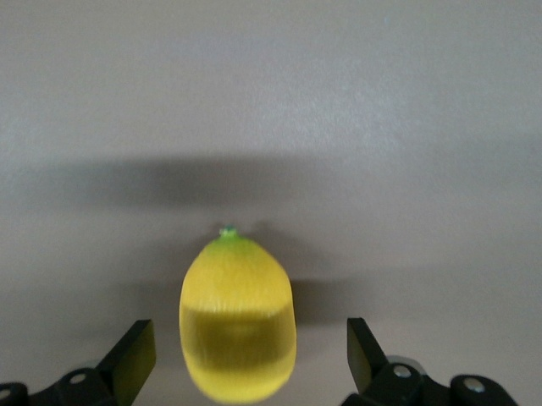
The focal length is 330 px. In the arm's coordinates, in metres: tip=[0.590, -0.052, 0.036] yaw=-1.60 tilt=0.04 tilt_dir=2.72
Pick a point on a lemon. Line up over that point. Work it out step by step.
Lemon: pixel (235, 306)
Where the gripper would land: (251, 323)
Offset right in the picture ≈ -0.005 m
Offset up in the picture ≈ 0.016 m
Picture right, in the arm's axes = (cos(yaw), sin(yaw)) = (cos(-1.60), sin(-1.60)) = (-0.029, -1.000)
Picture up, in the arm's axes = (-sin(yaw), cos(yaw)) = (1.000, -0.029)
Move = offset right * picture right + offset up * picture up = -0.005 * (-0.029, -1.000) + 0.016 * (1.000, -0.029) = (0.016, 0.005) m
New position = tip + move = (0.590, -0.052) + (0.016, 0.005) = (0.606, -0.047) m
Length of the move = sqrt(0.016^2 + 0.005^2) = 0.017 m
Lined up already (within 0.02 m)? 0.017 < 0.02, so yes
